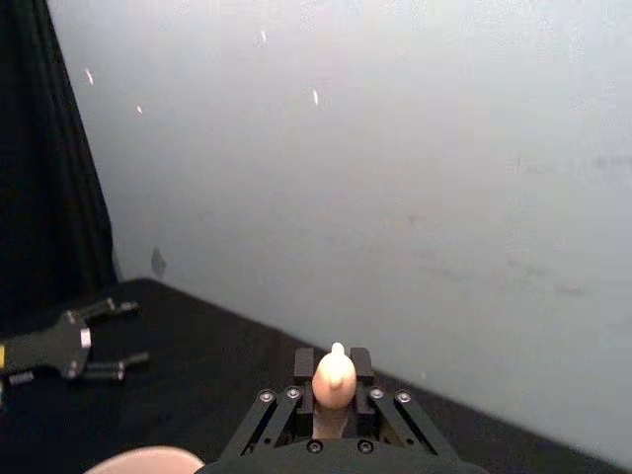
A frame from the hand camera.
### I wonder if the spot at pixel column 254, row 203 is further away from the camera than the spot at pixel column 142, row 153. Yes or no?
No.

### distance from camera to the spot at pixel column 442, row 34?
364 millimeters.

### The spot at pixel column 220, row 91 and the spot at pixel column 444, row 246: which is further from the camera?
The spot at pixel column 220, row 91.

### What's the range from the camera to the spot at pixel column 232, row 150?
600 millimeters.

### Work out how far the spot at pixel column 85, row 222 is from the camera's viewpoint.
924 millimeters.

